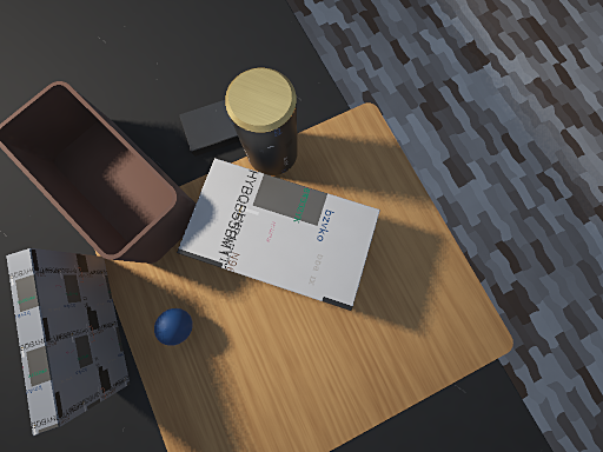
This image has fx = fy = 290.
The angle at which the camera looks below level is 80°.
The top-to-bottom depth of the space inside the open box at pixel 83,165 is 2.8 in.
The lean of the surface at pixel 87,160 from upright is 90°.
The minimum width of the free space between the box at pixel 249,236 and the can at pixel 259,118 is 0.5 in.
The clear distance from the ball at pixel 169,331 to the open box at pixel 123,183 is 2.4 in.
